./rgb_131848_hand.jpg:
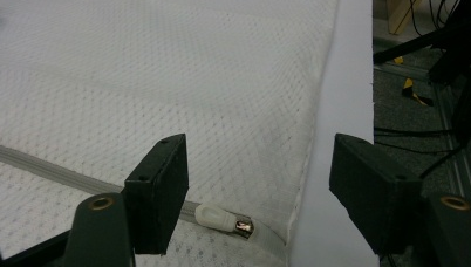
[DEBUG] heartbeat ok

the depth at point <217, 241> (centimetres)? 13.9
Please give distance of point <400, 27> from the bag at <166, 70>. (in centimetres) 156.8
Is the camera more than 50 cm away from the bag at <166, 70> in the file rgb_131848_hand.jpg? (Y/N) N
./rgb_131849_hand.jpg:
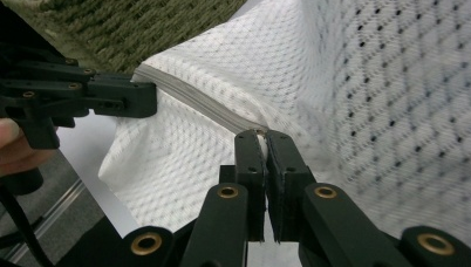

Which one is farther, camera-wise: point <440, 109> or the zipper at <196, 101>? zipper at <196, 101>
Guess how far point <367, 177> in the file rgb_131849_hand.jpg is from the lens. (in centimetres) 12.8
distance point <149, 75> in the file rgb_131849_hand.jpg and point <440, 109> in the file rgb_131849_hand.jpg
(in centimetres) 15.6
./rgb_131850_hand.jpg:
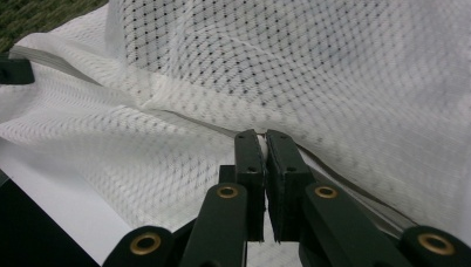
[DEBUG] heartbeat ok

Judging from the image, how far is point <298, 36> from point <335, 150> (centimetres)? 7.6
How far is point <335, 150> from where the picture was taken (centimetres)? 12.6
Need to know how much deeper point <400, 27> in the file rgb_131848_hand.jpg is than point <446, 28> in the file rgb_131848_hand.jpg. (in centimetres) 34.6
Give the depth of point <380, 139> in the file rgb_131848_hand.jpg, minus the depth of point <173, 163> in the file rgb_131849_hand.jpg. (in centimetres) 82.8
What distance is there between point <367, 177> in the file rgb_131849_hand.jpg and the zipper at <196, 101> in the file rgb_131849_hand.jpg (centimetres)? 10.2
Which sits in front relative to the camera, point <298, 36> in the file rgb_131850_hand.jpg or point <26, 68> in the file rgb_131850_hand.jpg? point <298, 36> in the file rgb_131850_hand.jpg
